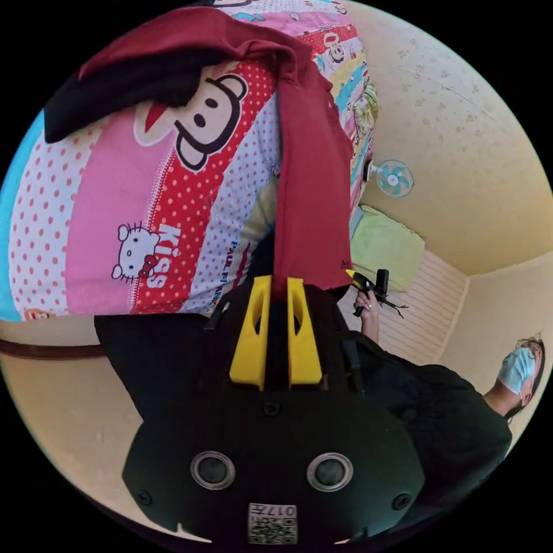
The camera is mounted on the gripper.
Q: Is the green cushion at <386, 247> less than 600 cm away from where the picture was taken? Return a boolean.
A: true
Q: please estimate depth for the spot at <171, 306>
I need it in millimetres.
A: 383 mm
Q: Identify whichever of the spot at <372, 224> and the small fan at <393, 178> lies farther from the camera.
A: the spot at <372, 224>
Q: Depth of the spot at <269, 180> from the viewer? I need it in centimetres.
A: 45.9 cm
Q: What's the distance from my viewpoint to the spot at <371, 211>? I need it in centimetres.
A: 265.4 cm
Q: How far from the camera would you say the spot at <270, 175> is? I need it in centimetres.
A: 44.8 cm
